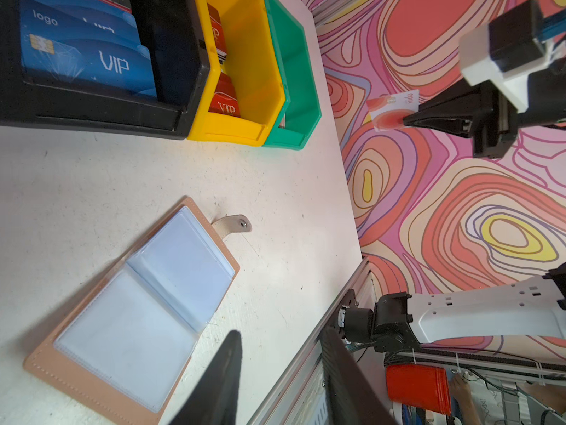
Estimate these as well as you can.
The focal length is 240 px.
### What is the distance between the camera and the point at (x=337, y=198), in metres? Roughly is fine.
Approx. 0.64 metres.

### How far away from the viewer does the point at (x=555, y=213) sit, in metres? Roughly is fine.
Approx. 0.54 metres.

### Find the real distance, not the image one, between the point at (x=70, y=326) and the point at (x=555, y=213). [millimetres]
Approx. 855 millimetres.

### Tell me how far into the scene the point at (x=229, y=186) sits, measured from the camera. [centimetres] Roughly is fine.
Approx. 31 centimetres.

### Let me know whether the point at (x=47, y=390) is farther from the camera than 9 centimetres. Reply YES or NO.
YES.

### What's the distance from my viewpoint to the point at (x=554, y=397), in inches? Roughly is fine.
Approx. 24 inches.

